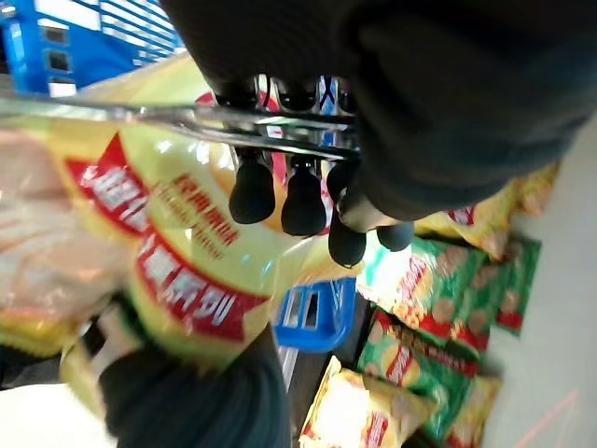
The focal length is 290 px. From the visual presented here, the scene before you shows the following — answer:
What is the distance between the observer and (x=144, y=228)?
155 mm

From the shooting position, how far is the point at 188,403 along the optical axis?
0.456 feet

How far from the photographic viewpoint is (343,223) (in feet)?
0.39

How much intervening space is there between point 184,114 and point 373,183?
81 mm

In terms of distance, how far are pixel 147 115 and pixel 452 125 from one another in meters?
0.12

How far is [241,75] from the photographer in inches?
2.92

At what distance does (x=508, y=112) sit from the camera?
0.04m

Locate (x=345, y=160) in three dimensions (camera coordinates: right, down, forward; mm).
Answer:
(17, -34, 121)

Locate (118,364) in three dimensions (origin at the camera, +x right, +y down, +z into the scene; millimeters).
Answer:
(-94, 62, 148)

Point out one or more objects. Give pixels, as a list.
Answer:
- bag (167, 234)

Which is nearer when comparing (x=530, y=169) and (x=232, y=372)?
(x=530, y=169)

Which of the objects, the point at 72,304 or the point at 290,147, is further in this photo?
the point at 72,304

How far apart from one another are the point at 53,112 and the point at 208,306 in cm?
12.3

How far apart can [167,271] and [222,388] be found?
0.07 metres

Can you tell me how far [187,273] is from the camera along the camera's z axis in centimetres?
15.6

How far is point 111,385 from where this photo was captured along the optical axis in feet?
0.47

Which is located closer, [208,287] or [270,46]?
[270,46]

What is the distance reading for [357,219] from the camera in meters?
0.11
